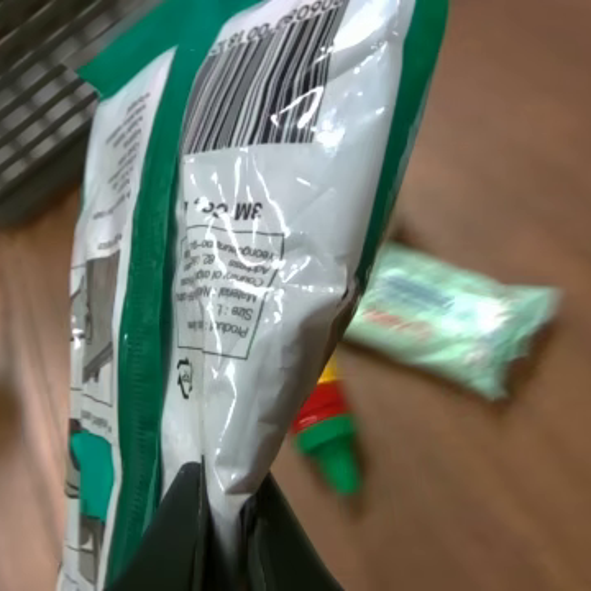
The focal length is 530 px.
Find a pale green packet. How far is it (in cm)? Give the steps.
Pixel: (448, 320)
Edges: (429, 370), (470, 273)
Apparent size = √((470 - 429)² + (370 - 273)²) = 105 px
Real size ≈ 6.9 cm
Depth = focal length · real size / apparent size = 530 · 6.9 / 105 = 34.8 cm
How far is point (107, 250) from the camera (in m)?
0.150
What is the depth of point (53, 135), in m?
0.527
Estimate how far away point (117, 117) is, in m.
0.161
